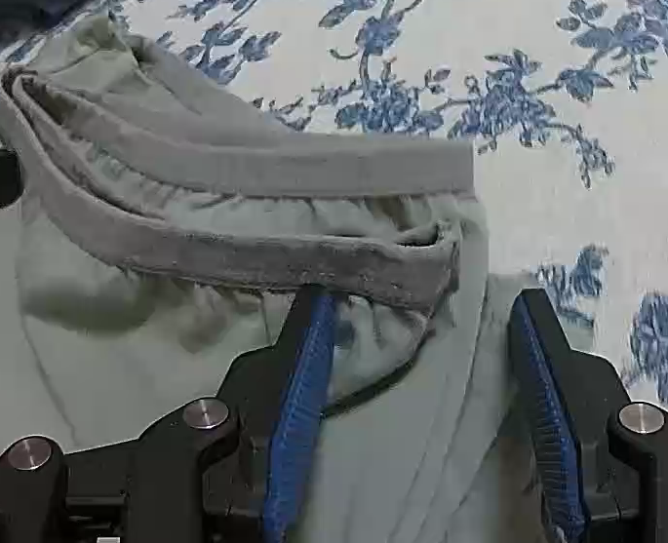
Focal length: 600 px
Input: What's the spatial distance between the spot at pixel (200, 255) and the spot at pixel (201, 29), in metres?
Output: 0.152 metres
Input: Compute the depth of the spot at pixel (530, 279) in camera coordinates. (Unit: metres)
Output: 0.143 metres
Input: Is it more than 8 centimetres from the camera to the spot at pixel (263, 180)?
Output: Yes
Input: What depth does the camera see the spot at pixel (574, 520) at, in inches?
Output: 2.6 inches
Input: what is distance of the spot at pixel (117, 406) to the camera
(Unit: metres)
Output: 0.133 metres
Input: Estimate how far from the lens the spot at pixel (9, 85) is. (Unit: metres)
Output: 0.189 metres
